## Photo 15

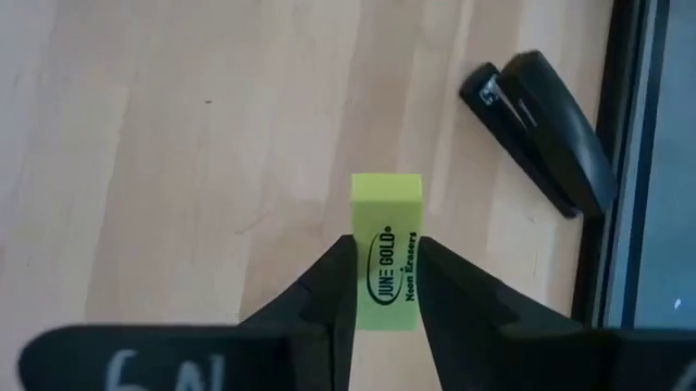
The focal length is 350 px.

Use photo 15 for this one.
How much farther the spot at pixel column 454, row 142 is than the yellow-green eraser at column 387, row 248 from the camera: 185 millimetres.
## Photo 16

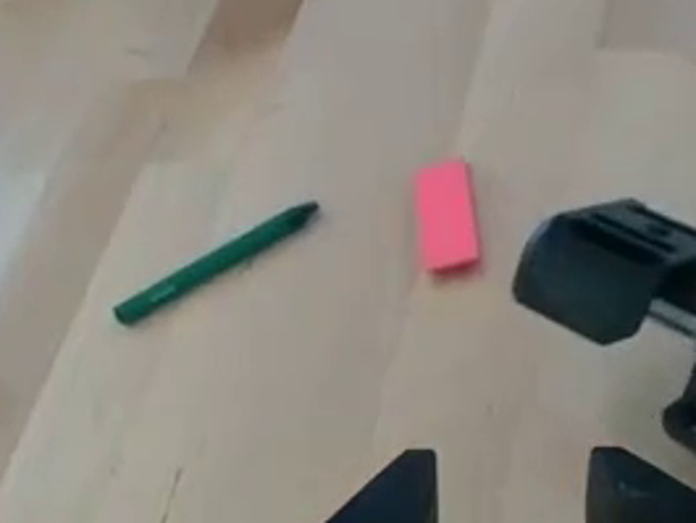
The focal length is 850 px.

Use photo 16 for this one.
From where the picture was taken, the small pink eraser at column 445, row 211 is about 309 millimetres away.
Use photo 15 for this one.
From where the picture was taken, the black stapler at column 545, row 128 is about 255 millimetres away.
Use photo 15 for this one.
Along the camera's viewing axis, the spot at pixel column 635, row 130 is 327 millimetres out.
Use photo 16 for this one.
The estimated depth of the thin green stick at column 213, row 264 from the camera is 336 millimetres.
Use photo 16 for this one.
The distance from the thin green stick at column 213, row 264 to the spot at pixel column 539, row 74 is 147 millimetres.
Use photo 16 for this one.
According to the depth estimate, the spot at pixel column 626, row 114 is 311 millimetres from the camera.
